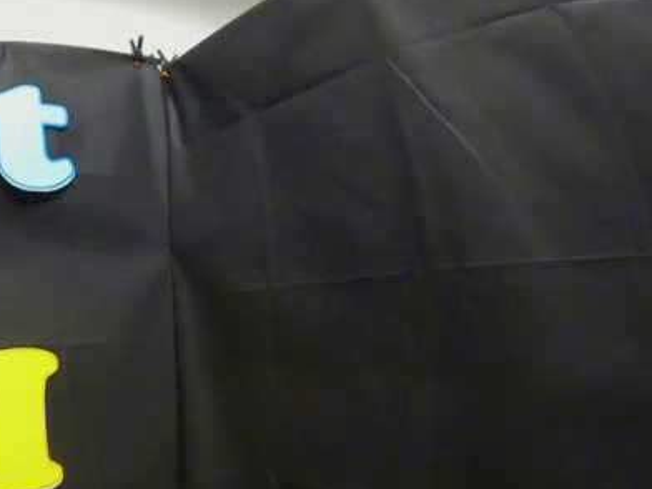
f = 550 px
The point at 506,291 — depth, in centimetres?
67.1
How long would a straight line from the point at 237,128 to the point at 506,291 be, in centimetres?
65.2
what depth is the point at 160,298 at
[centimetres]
110.1
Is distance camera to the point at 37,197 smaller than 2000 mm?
Yes.
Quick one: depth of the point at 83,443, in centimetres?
89.9
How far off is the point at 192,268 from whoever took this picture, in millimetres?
1124
